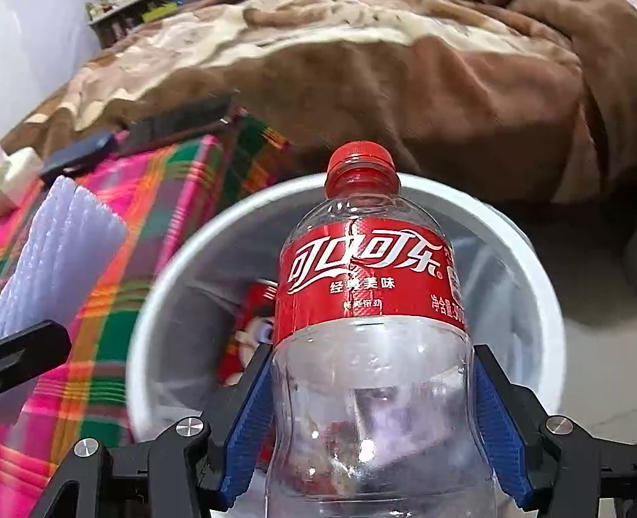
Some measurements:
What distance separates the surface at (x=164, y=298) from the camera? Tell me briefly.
Along the camera's viewing axis, the surface at (x=164, y=298) is 22.1 cm out.

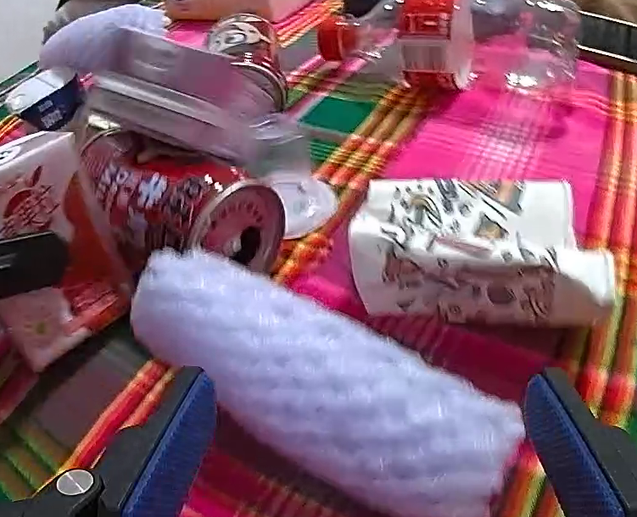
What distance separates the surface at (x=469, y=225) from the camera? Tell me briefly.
Along the camera's viewing axis, the surface at (x=469, y=225) is 18.0 cm out.

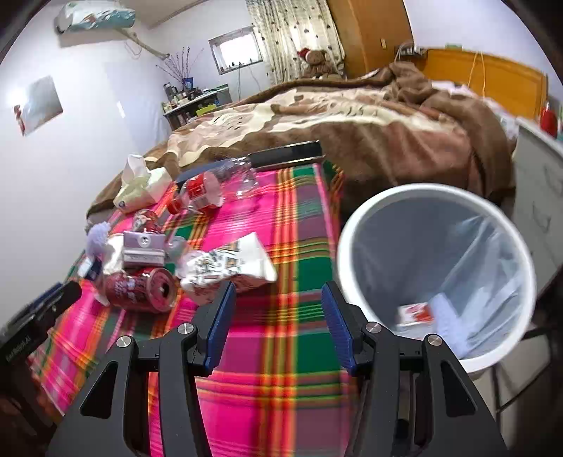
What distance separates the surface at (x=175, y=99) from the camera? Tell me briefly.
Along the camera's viewing axis, the surface at (x=175, y=99) is 199.1 cm out.

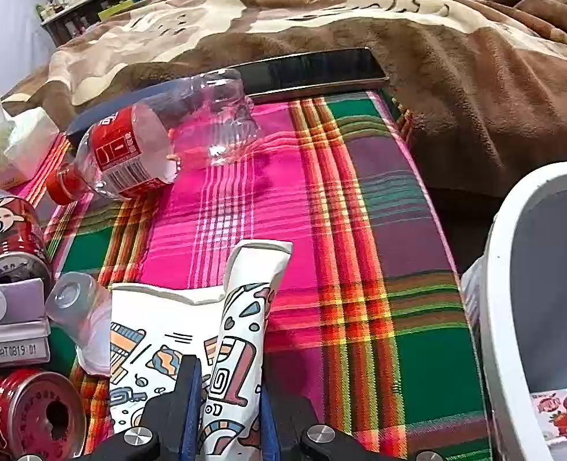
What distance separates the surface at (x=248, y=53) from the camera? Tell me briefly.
Along the camera's viewing axis, the surface at (x=248, y=53) is 46.3 cm out.

